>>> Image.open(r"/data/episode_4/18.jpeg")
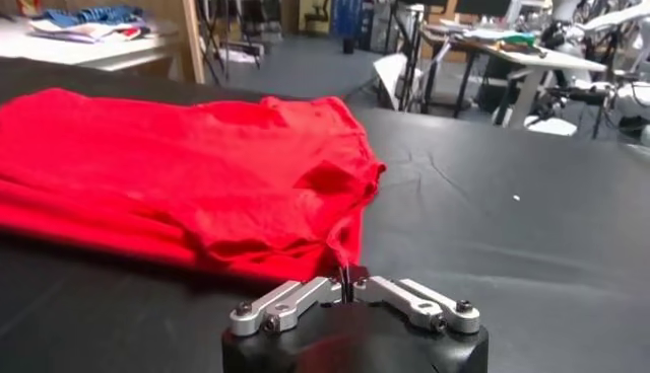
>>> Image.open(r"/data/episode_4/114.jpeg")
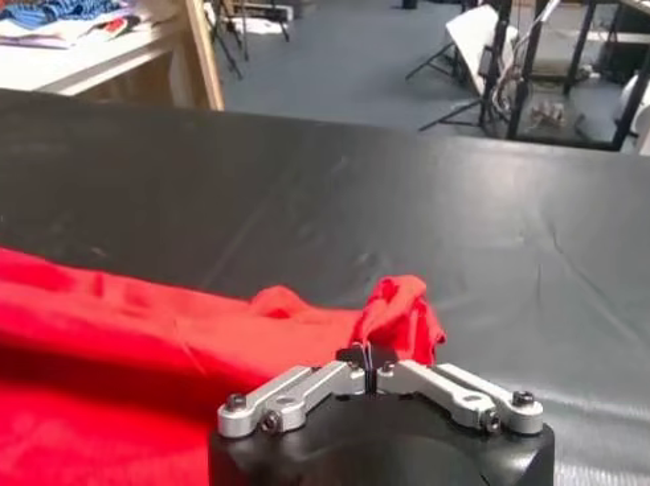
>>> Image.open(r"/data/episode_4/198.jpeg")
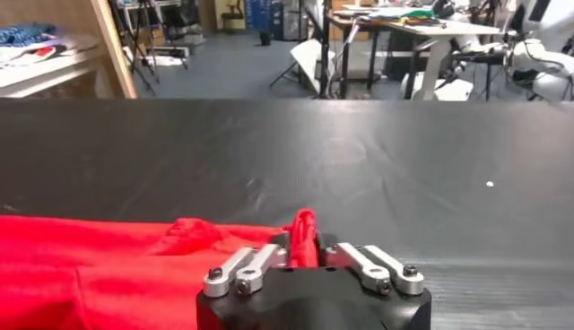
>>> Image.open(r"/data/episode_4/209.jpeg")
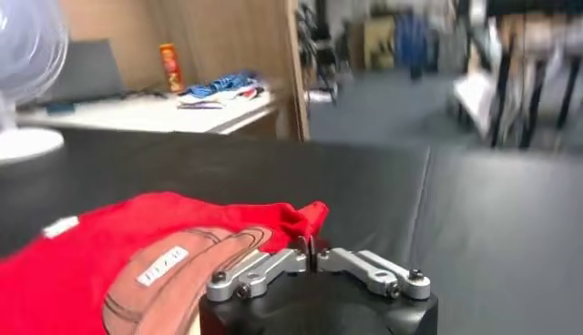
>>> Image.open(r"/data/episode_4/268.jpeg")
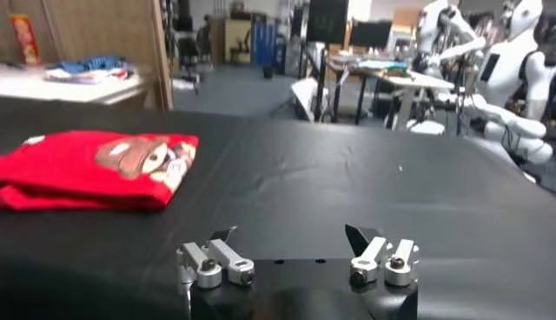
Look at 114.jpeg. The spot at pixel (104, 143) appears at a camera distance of 54 cm.
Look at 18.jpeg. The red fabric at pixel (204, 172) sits 32 cm from the camera.
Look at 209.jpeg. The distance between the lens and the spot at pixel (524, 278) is 18 cm.
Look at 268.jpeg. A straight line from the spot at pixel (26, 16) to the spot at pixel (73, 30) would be 20 cm long.
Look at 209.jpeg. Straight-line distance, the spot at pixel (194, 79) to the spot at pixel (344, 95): 181 cm.
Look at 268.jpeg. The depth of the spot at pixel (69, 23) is 140 cm.
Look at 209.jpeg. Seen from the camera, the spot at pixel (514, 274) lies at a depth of 18 cm.
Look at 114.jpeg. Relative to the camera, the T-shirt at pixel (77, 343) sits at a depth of 24 cm.
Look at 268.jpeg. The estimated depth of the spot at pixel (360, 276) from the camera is 14 cm.
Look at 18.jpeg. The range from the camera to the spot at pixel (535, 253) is 29 cm.
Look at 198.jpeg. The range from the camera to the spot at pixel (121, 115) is 46 cm.
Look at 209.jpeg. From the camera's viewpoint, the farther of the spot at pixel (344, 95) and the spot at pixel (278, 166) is the spot at pixel (344, 95).
